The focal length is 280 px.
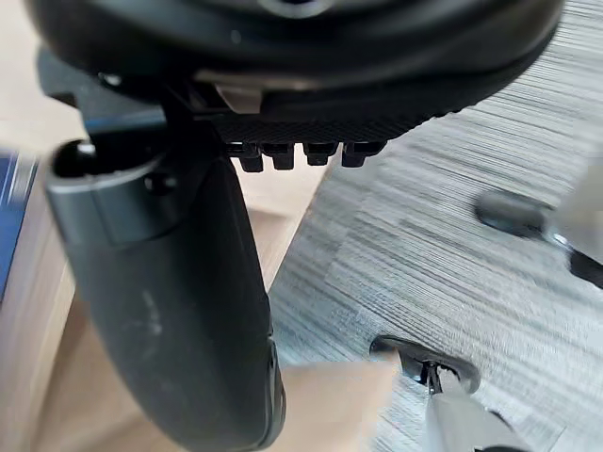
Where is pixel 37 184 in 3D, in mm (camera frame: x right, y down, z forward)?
(-288, -47, 304)

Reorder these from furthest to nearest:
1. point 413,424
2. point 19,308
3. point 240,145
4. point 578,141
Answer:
point 413,424
point 578,141
point 19,308
point 240,145

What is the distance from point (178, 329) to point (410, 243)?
578 millimetres

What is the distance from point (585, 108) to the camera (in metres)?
0.47

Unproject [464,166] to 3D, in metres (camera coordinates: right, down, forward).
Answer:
(0.308, -0.120, 0.551)

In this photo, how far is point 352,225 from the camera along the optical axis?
641 mm

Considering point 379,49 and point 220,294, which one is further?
point 220,294

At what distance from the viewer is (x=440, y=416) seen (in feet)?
1.13

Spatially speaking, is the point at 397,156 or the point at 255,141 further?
the point at 397,156

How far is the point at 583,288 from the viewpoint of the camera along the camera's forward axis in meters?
0.46

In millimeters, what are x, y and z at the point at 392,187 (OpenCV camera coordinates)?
(185, -87, 609)

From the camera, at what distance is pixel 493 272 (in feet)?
1.71

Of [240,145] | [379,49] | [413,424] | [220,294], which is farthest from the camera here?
[413,424]

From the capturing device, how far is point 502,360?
0.51m

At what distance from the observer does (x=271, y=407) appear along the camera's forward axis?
0.295 ft

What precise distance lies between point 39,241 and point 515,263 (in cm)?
68.4

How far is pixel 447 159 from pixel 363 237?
0.749ft

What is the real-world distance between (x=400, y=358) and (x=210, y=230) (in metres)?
0.59

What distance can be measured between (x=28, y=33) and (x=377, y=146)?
0.26 metres

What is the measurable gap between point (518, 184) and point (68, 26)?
629 mm

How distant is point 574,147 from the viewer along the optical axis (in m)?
0.48

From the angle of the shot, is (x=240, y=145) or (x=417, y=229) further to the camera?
(x=417, y=229)

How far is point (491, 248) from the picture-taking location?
52.4 cm
